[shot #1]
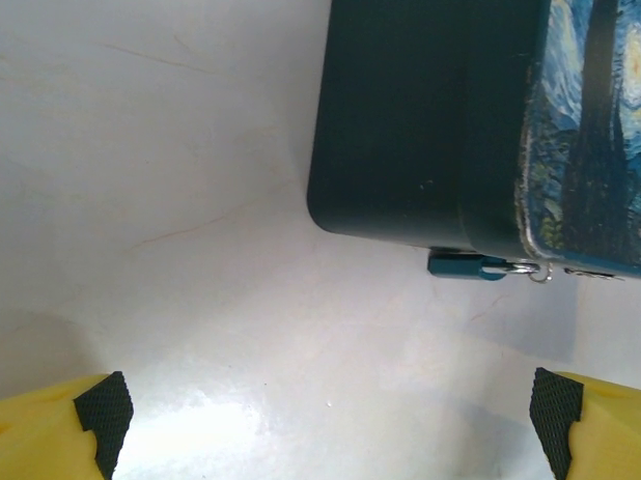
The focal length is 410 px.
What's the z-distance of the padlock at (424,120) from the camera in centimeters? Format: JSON {"estimate_cm": 10.0}
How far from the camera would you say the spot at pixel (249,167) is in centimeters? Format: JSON {"estimate_cm": 12.4}
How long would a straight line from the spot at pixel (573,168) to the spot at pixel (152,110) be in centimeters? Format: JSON {"estimate_cm": 10.5}
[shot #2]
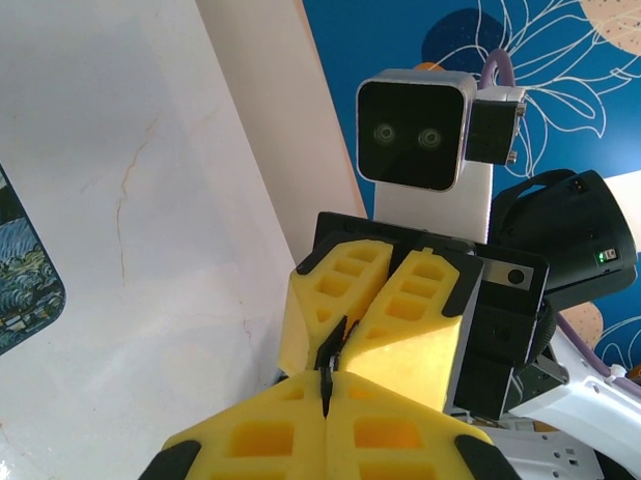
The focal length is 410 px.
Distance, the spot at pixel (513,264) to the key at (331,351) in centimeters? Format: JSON {"estimate_cm": 9.9}
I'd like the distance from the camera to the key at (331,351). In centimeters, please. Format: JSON {"estimate_cm": 11.0}
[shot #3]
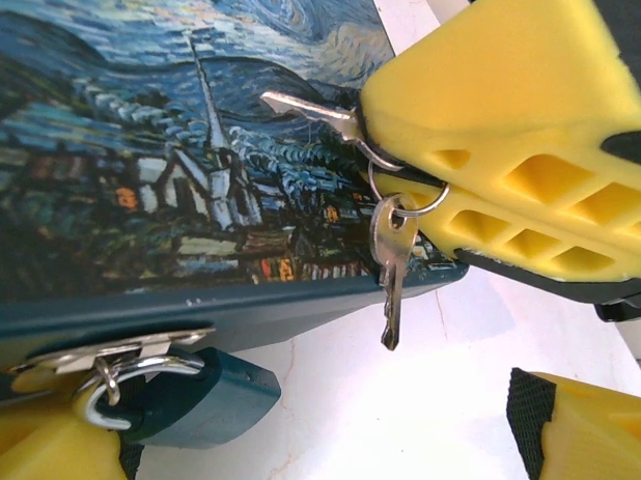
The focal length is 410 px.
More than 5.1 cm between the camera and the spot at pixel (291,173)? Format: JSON {"estimate": true}
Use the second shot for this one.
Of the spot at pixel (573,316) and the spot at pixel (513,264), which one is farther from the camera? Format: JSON {"estimate": "spot at pixel (573,316)"}
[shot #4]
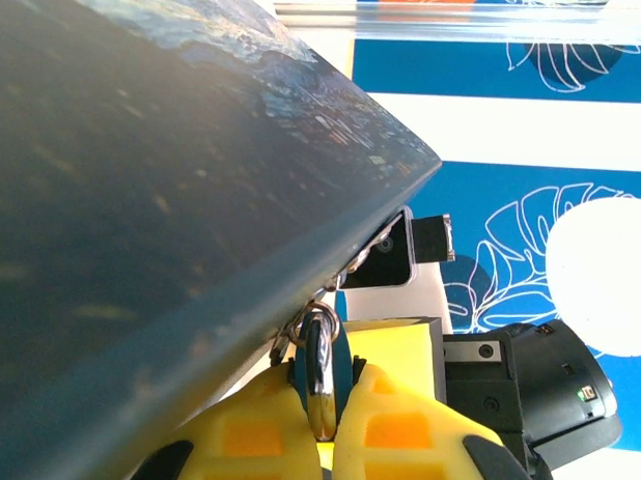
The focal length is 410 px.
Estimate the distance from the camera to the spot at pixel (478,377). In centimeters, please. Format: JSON {"estimate_cm": 17.3}
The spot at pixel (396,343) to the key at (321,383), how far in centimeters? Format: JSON {"estimate_cm": 4.8}
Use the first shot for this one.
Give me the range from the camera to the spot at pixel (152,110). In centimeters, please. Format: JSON {"estimate_cm": 10.5}
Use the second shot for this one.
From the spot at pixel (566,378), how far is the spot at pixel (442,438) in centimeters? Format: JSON {"estimate_cm": 28.1}
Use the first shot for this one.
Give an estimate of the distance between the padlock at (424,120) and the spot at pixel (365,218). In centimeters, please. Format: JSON {"estimate_cm": 3.3}
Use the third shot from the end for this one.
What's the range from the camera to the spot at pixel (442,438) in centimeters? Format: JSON {"estimate_cm": 6.3}
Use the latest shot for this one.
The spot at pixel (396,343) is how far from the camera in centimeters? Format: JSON {"estimate_cm": 12.3}
